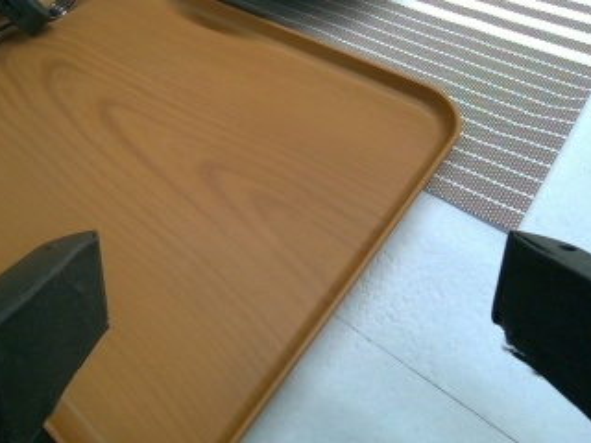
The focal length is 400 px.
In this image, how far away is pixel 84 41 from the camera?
30.4cm

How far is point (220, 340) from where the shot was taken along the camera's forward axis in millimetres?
183

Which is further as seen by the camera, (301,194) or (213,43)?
(213,43)

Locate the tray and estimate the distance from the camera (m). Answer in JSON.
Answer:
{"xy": [150, 167], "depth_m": 0.237}

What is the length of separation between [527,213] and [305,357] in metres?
0.141

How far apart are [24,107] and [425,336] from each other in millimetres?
294

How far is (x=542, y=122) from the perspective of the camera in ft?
0.840

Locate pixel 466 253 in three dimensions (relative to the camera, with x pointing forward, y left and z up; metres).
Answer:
(0.211, -0.086, -0.016)

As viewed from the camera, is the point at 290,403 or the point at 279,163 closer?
the point at 290,403

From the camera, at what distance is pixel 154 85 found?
0.274 m

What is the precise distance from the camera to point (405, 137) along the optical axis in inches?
9.68

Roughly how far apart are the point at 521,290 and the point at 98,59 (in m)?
0.314

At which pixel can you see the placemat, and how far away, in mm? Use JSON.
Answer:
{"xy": [519, 95], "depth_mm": 268}

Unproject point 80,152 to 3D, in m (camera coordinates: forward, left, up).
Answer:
(0.244, 0.137, 0.044)

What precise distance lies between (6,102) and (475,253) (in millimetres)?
321

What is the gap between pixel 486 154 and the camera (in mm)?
243

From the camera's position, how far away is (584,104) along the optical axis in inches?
10.38

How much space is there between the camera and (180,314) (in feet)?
0.622
